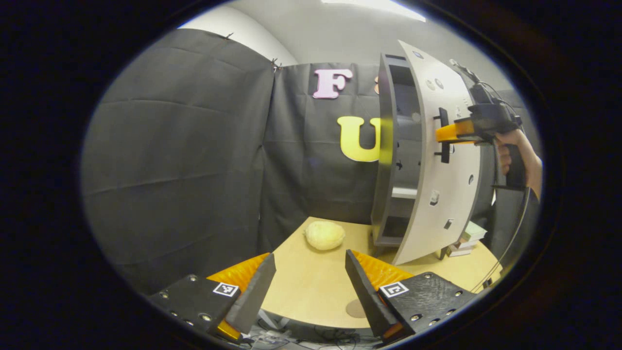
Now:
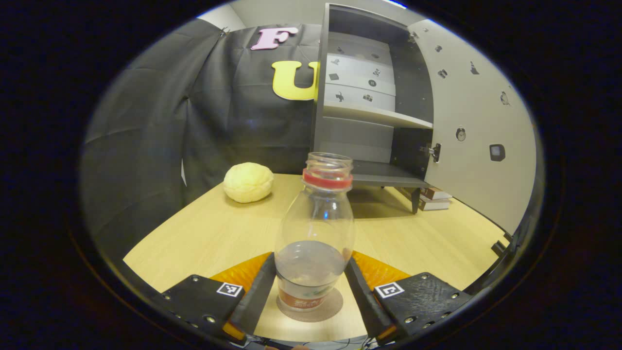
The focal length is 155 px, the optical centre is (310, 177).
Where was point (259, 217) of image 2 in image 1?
[333, 262]
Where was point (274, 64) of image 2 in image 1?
[339, 120]
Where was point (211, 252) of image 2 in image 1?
[304, 285]
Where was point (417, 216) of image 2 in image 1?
[442, 261]
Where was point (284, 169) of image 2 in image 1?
[348, 219]
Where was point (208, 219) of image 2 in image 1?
[297, 262]
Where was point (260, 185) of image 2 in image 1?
[336, 240]
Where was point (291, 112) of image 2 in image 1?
[357, 172]
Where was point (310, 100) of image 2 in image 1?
[374, 161]
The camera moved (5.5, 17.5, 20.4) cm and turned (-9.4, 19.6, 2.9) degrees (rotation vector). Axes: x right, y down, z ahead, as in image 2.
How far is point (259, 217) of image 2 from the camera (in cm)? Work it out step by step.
Same point in image 1: (333, 262)
Lens distortion: too large to triangulate
Depth by eye ≈ 39.5 cm
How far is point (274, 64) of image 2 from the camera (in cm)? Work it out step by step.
Same point in image 1: (339, 120)
Lens distortion: too large to triangulate
Depth by eye ≈ 62.5 cm
